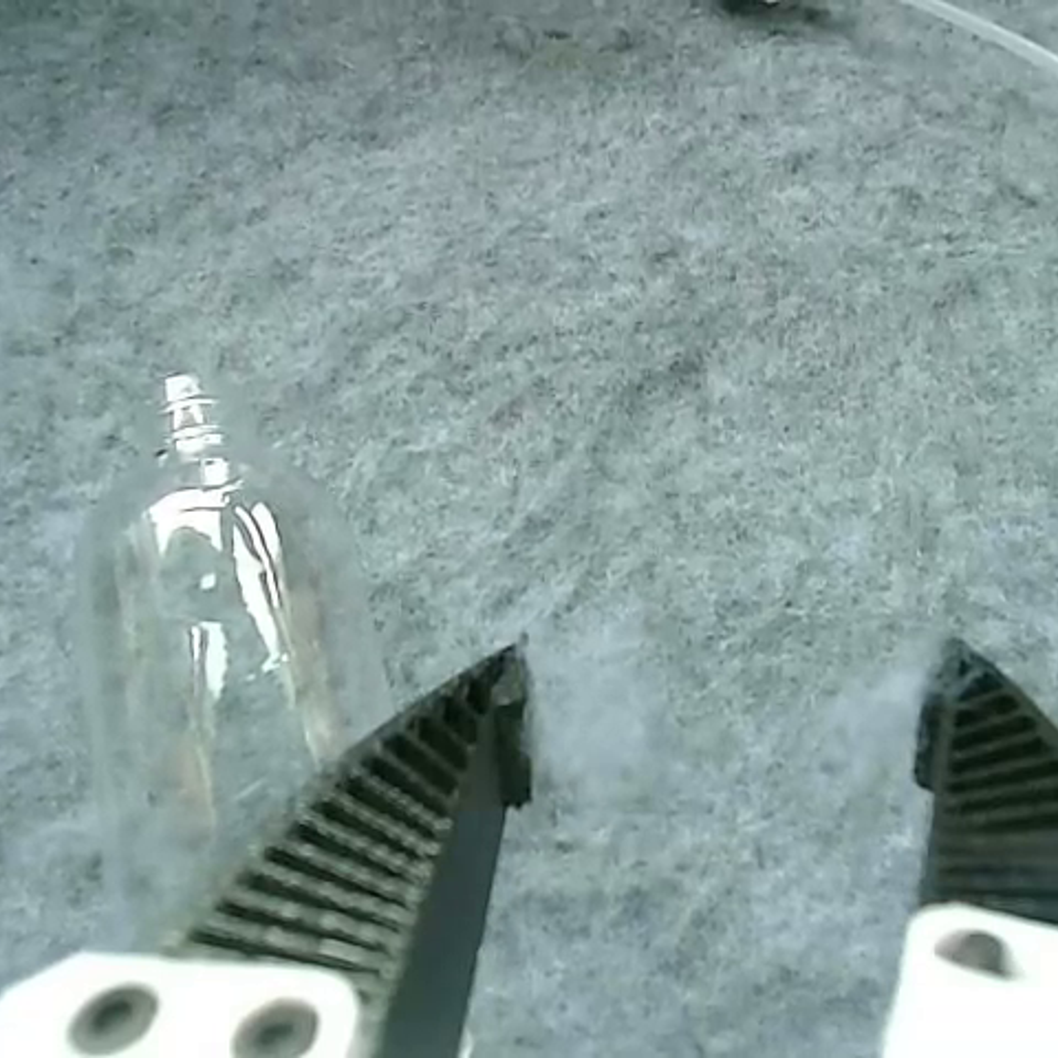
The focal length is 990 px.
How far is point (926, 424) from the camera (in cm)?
18.0
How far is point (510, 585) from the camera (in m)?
0.174
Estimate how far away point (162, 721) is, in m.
0.169
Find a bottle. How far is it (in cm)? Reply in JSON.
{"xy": [232, 660], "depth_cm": 17.2}
